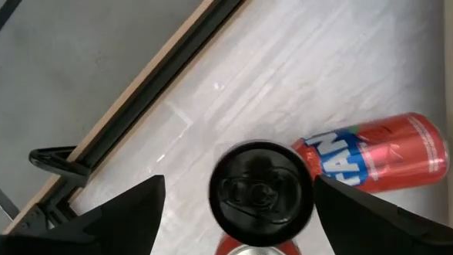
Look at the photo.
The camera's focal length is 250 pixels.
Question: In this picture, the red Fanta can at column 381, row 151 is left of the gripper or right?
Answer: right

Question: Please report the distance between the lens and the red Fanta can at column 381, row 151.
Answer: approx. 20.5 centimetres

